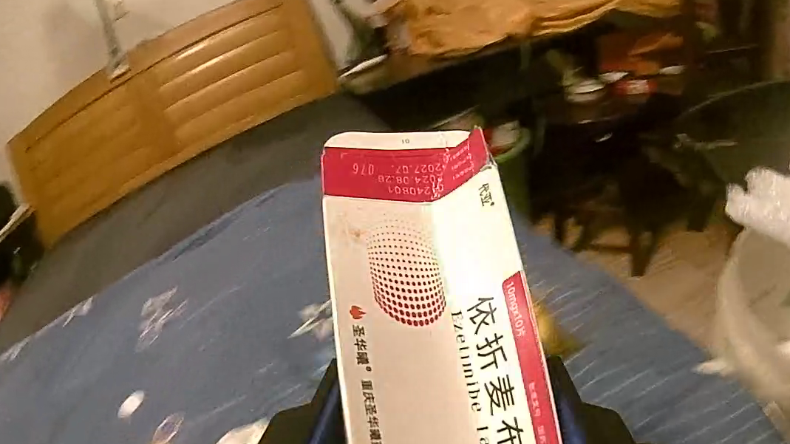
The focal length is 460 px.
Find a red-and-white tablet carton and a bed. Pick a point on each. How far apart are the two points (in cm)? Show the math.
Red-and-white tablet carton: pixel (437, 337), depth: about 10.0 cm
Bed: pixel (97, 366), depth: about 53.4 cm
Difference across the image: about 55.5 cm
Depth difference = 53.4 - 10.0 = 43.4 cm
Straight-line distance = sqrt(difference across the image^2 + depth difference^2) = sqrt(55.5^2 + 43.4^2) = 70.5 cm
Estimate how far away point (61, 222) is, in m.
1.397
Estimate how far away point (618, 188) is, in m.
1.378
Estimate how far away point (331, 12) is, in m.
1.597
